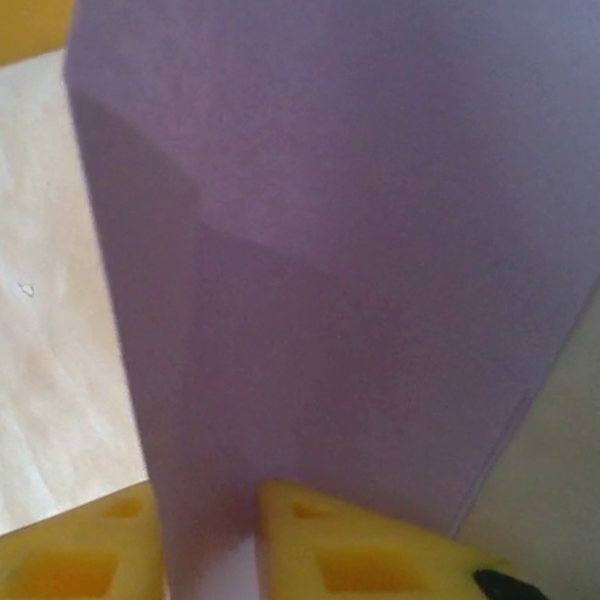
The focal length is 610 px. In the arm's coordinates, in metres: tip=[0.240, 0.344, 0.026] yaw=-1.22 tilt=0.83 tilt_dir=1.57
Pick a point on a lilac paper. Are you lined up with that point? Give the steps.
Lilac paper: at (376, 132)
Where the gripper would land if lowered straight down: (248, 493)
Offset right in the picture ≈ 0.017 m
Offset up in the picture ≈ 0.056 m
Picture right, in the arm's axes = (cos(yaw), sin(yaw)) = (cos(-1.22), sin(-1.22)) = (0.344, -0.939)
Picture up, in the arm's axes = (-sin(yaw), cos(yaw)) = (0.939, 0.344)
Move = offset right * picture right + offset up * picture up = 0.017 * (0.344, -0.939) + 0.056 * (0.939, 0.344) = (0.058, 0.003) m
Target = tip + move = (0.240, 0.344) + (0.058, 0.003) = (0.298, 0.347) m
Length of the move = sqrt(0.058^2 + 0.003^2) = 0.058 m
Lined up (within 0.02 m)? 0.058 >= 0.02, so no
